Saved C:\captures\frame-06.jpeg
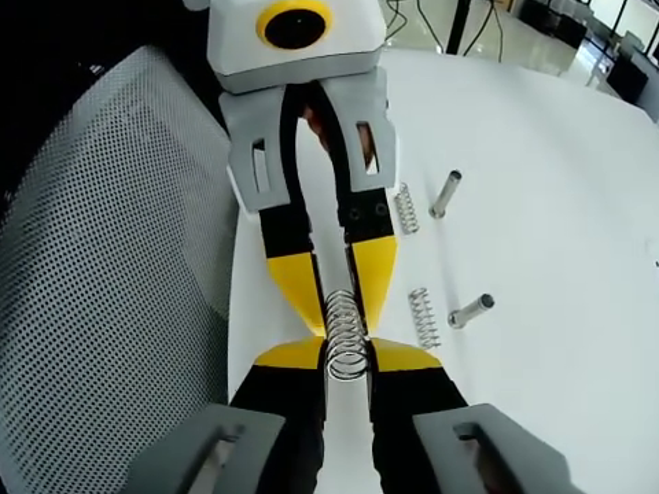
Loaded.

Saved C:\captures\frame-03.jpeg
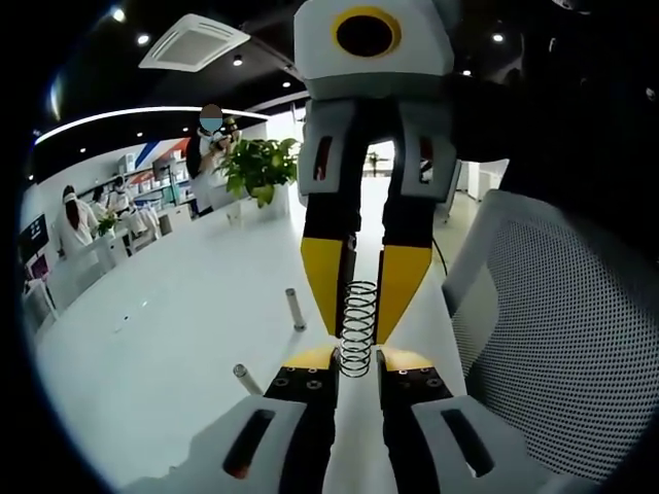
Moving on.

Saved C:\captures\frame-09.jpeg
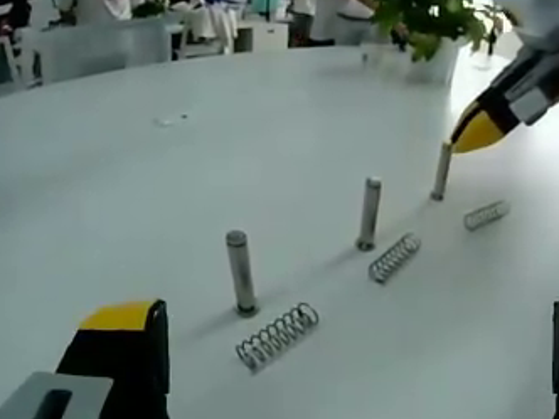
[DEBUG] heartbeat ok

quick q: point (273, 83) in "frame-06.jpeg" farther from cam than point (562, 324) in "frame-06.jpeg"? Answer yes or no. no
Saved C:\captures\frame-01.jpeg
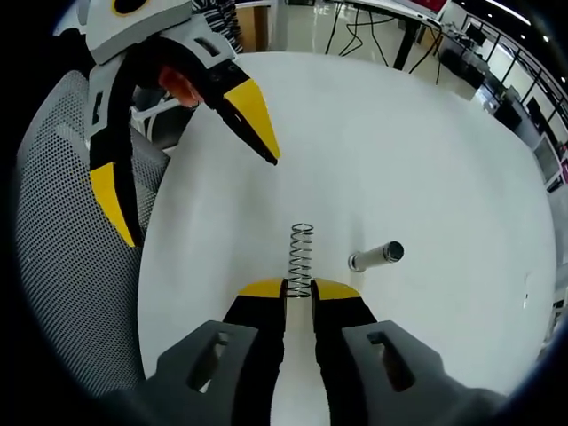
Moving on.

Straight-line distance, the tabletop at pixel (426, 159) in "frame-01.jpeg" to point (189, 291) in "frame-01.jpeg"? 303mm
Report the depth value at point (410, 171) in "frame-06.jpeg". 323mm
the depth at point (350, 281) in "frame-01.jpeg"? 135mm
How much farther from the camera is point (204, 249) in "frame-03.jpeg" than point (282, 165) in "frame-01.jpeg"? 350mm
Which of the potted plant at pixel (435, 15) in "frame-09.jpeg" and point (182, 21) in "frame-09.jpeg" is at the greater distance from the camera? point (182, 21) in "frame-09.jpeg"
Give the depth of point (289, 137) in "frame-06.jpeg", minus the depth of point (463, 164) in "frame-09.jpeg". -271mm
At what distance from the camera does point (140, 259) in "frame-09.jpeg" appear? 260mm
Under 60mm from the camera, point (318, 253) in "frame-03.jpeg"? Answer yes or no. no
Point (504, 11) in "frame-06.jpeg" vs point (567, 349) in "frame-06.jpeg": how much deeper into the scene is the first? 2448mm
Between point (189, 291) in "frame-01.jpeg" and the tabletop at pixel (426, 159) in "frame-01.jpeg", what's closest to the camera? point (189, 291) in "frame-01.jpeg"
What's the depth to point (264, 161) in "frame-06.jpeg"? 129mm
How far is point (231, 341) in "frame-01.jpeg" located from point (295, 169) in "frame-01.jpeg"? 153mm
